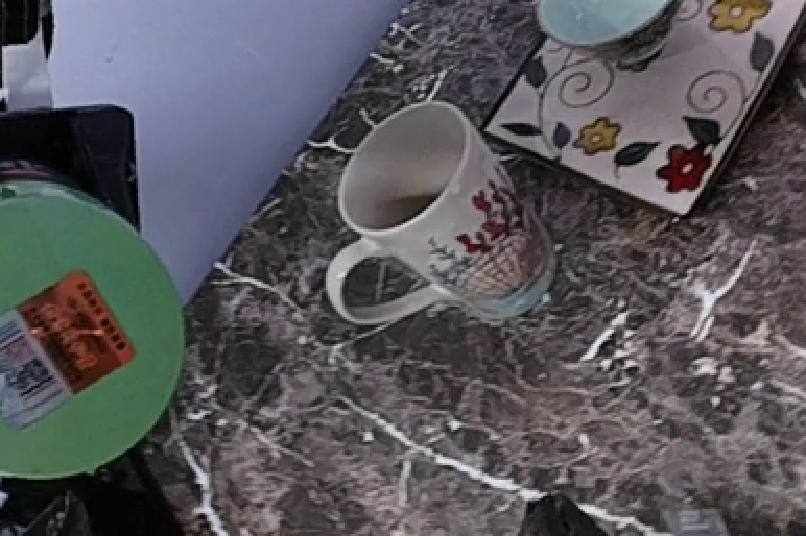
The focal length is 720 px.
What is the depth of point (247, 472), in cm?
54.6
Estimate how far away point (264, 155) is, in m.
0.790
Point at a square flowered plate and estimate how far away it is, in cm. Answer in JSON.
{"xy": [654, 130], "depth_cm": 45.4}
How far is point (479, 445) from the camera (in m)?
0.425
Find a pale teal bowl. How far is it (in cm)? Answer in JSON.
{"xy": [608, 1], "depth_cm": 50.5}
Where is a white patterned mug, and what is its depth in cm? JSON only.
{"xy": [445, 230], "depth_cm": 38.9}
